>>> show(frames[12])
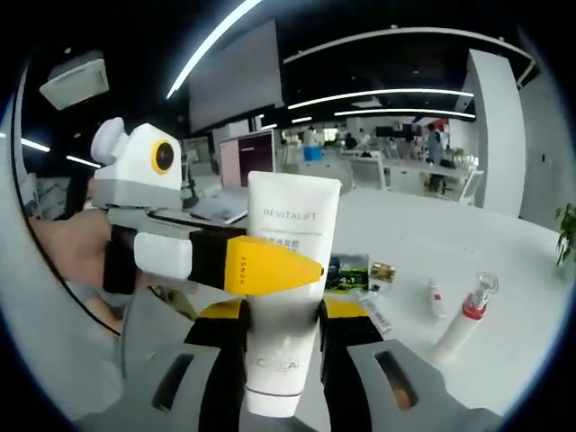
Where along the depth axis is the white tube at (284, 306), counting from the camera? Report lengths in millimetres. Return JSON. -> {"estimate_mm": 99}
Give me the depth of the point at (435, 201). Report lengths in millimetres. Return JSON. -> {"estimate_mm": 811}
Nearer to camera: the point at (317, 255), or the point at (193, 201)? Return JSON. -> {"estimate": "point at (317, 255)"}
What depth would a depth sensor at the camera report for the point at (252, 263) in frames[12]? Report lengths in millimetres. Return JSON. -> {"estimate_mm": 84}
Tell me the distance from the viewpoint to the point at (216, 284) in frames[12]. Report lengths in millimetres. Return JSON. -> {"estimate_mm": 84}
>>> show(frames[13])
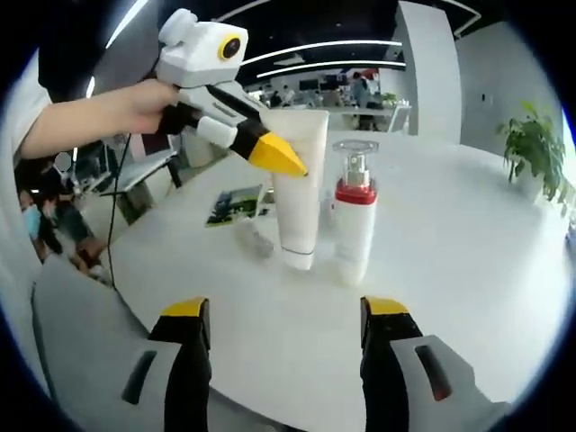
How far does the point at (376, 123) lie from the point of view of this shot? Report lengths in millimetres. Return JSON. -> {"estimate_mm": 2980}
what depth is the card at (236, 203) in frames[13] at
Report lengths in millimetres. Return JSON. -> {"estimate_mm": 447}
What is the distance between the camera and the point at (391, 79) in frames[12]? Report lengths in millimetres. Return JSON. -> {"estimate_mm": 2952}
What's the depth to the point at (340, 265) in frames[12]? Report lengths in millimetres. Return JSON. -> {"estimate_mm": 475}
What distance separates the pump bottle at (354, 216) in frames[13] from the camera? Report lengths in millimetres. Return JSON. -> {"estimate_mm": 163}
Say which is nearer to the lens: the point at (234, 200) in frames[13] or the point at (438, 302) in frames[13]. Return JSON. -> {"estimate": "point at (438, 302) in frames[13]"}
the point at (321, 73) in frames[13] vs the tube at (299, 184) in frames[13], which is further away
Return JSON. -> {"estimate": "point at (321, 73) in frames[13]"}
